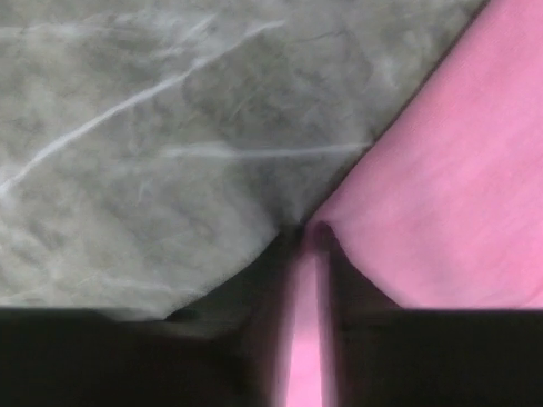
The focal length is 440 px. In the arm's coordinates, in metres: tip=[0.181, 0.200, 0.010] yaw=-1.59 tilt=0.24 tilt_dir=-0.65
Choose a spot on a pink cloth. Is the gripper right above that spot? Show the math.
Pink cloth: at (514, 190)
Going straight down, the gripper lands at: (306, 233)
Gap right in the image ≈ 0.074 m
Gap up in the image ≈ 0.008 m
Image right, in the arm's axes = (cos(yaw), sin(yaw)) = (cos(-1.59), sin(-1.59)) = (-0.019, -1.000)
Image up, in the arm's axes = (-sin(yaw), cos(yaw)) = (1.000, -0.019)
Move = gap right · image right + gap up · image up = 0.074 · (-0.019, -1.000) + 0.008 · (1.000, -0.019) = (0.007, -0.074) m
New position = tip + move = (0.181, 0.200) + (0.007, -0.074) = (0.188, 0.126) m
Length of the move = √(0.007² + (-0.074)²) = 0.074 m
Lined up (within 0.02 m)? 0.074 ≥ 0.02, so no
